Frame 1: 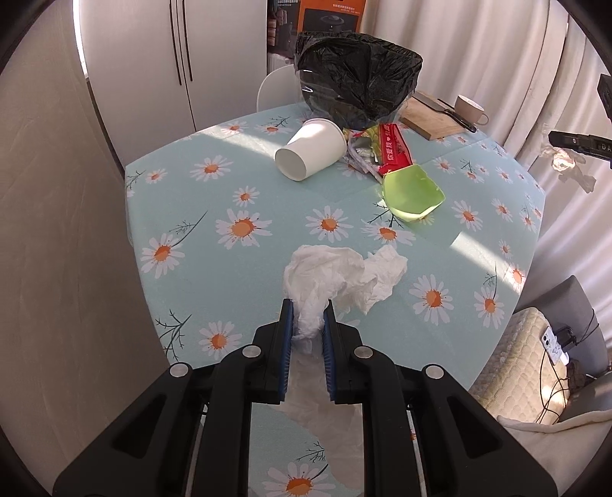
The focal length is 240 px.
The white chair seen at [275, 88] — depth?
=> 49.2 centimeters
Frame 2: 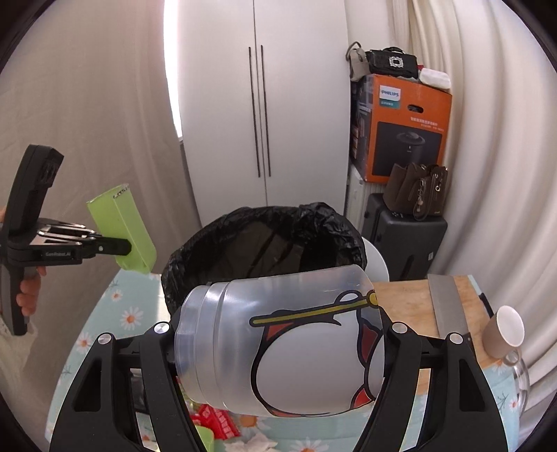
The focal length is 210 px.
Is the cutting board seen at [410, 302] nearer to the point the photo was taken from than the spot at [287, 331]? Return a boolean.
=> false
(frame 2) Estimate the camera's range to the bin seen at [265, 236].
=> 37.1 centimeters
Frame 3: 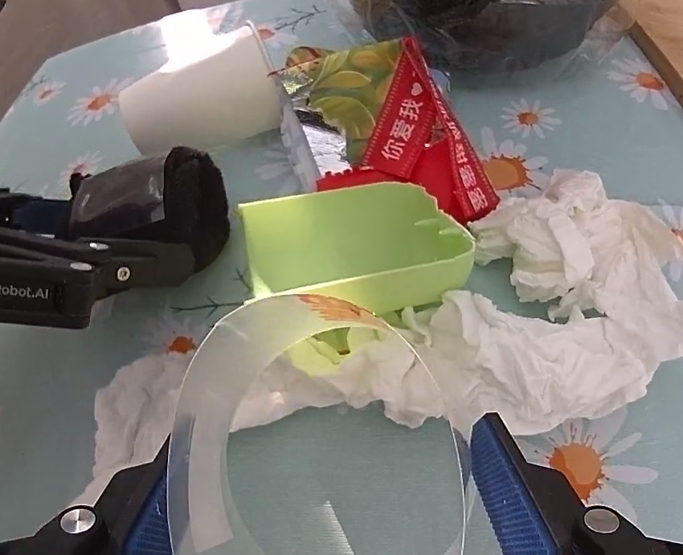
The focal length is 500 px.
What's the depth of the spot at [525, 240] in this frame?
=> 18.8 centimeters
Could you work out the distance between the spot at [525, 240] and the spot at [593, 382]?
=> 6.3 centimeters
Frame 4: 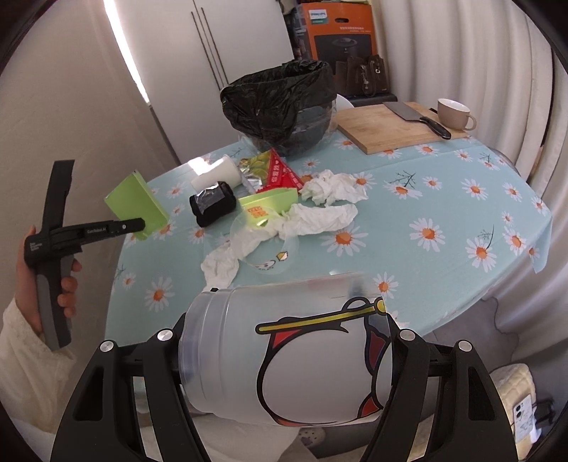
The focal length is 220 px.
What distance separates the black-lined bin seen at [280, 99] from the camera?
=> 32.7 centimeters
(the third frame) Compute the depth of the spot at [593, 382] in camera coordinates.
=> 15.5 centimeters
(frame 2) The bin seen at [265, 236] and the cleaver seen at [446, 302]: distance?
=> 40.5 centimeters
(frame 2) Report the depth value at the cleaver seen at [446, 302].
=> 32.9 centimeters
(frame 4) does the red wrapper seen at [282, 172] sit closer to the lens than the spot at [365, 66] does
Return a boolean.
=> true
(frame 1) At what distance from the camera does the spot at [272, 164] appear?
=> 34.3 centimeters
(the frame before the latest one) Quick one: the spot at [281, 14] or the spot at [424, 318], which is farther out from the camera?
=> the spot at [281, 14]
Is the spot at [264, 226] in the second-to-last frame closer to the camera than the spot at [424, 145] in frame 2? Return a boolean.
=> true
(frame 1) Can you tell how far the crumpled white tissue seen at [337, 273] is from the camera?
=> 12.6 centimeters
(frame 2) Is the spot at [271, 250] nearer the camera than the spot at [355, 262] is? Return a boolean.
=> false
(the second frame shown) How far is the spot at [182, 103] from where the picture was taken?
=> 101.2 centimeters
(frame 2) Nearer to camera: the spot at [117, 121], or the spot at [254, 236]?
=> the spot at [254, 236]
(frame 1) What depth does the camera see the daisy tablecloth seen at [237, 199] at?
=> 30.0 centimeters
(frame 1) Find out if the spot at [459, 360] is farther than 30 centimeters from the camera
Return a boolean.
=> false
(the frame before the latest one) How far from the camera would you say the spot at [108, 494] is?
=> 8.2 centimeters
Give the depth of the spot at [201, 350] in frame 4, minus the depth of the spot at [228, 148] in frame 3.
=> -22.8 centimeters
